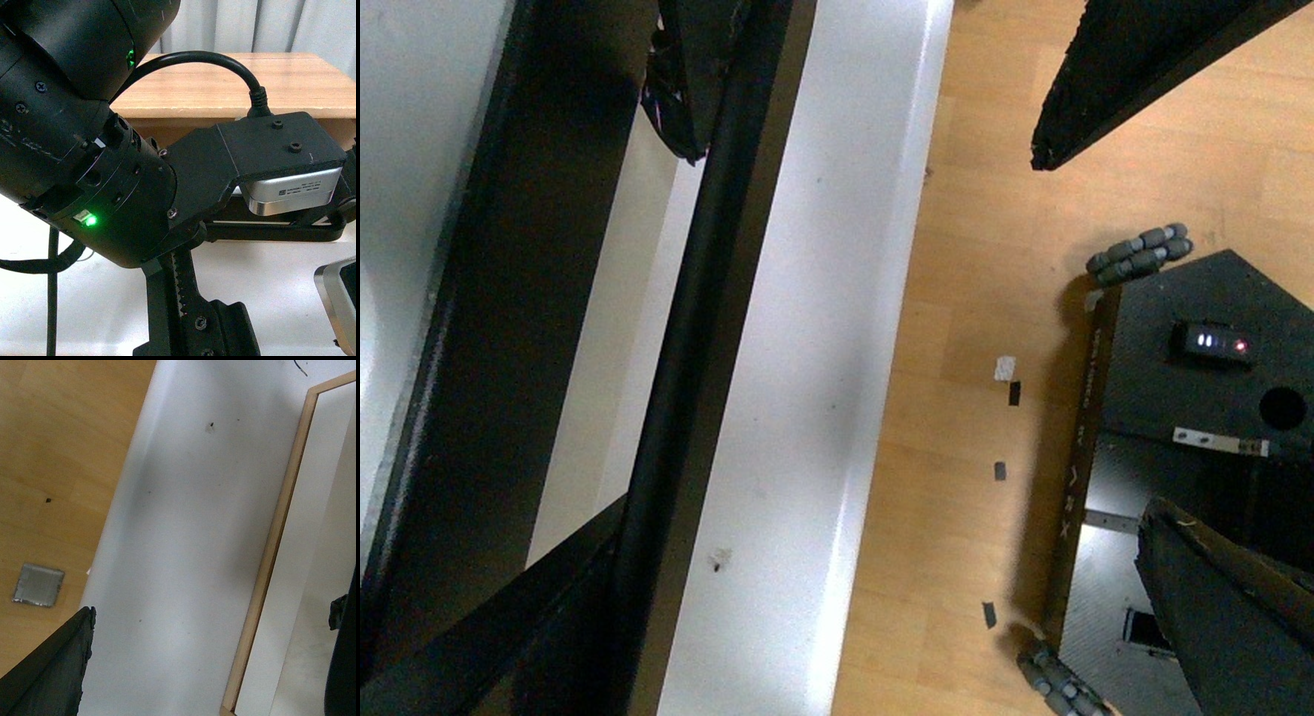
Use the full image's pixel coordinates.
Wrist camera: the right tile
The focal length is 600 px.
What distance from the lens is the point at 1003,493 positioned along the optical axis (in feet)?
3.127

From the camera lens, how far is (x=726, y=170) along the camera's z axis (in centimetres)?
7.8

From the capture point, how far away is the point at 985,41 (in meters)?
0.996

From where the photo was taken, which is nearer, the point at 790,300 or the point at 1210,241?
the point at 790,300

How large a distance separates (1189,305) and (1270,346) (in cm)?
11.3

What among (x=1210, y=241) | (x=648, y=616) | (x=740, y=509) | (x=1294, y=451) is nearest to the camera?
(x=648, y=616)

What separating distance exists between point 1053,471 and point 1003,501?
9.1cm

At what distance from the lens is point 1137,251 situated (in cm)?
83.3

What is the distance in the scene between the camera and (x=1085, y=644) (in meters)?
0.791

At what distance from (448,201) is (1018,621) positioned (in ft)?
3.330

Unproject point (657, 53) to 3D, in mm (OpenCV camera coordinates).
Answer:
(-28, -48, 91)

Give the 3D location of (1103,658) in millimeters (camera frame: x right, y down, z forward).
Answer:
(355, 388, 786)

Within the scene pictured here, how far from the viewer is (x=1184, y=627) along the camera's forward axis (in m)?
0.087

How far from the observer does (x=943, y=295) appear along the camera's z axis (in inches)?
38.73

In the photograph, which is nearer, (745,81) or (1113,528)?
(745,81)

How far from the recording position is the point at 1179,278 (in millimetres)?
793

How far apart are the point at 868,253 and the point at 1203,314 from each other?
2.352ft

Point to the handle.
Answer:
[686,374]

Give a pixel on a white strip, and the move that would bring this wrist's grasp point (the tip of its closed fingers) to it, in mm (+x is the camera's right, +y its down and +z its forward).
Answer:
(793, 446), offset (-27, 11, 143)
